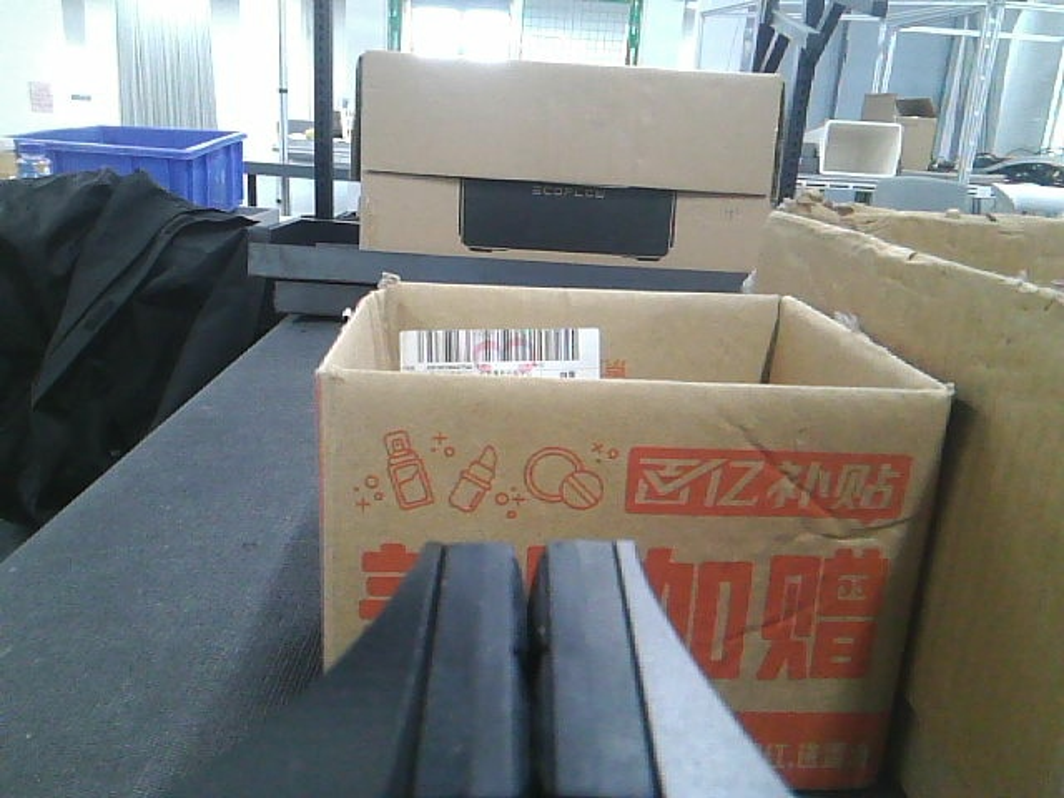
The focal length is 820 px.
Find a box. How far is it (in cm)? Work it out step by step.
Location: (752, 441)
Edges: (321, 448), (917, 567)
Apparent size = sqrt((917 - 321)**2 + (567 - 448)**2) = 608 px
True size ~ 20.2 cm
Distance from the camera = focal length * true size / apparent size = 820 * 20.2 / 608 = 27.2 cm
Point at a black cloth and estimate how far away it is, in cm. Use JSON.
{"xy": [130, 300], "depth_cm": 94.8}
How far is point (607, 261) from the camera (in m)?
0.953
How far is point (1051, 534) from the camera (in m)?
0.229
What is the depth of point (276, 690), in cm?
33.0
